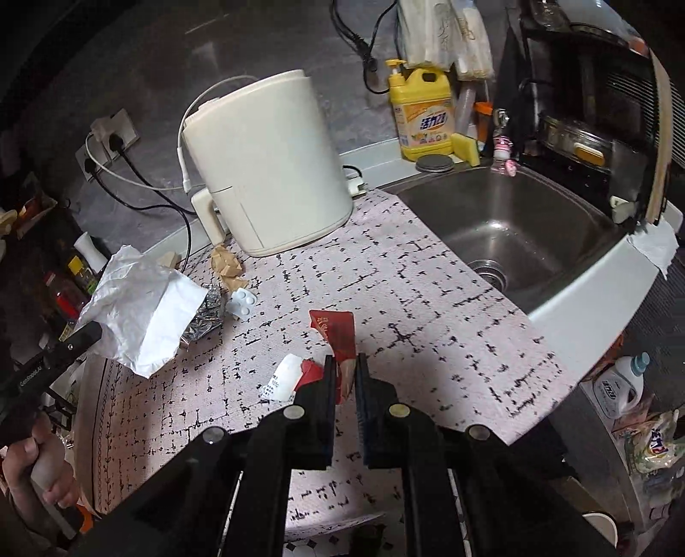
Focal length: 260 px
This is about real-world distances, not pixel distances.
Between pixel (329, 155) and pixel (359, 154), how far is it?

25.4 cm

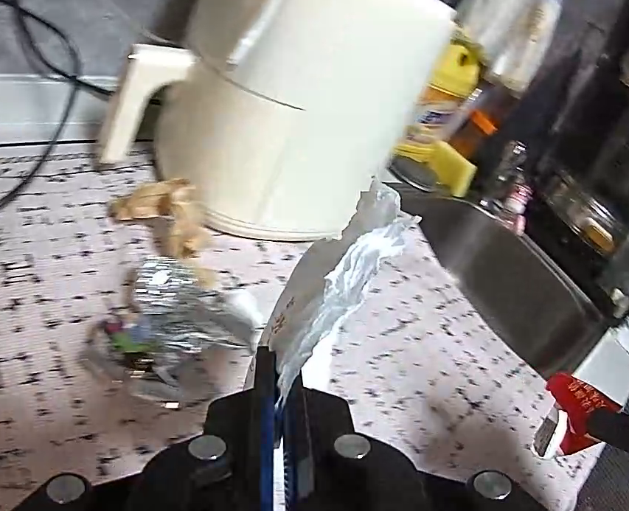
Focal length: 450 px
Between pixel (25, 157) and pixel (534, 28), how far is it?

81.1 cm

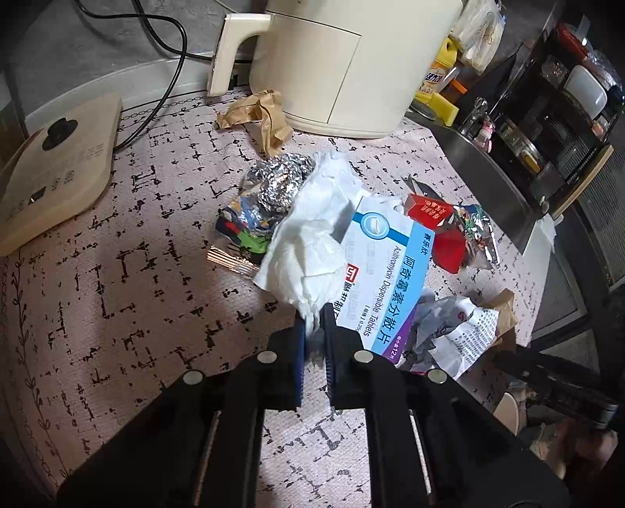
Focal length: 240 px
Between pixel (408, 174) and pixel (259, 97), how far is it?

20.1 cm

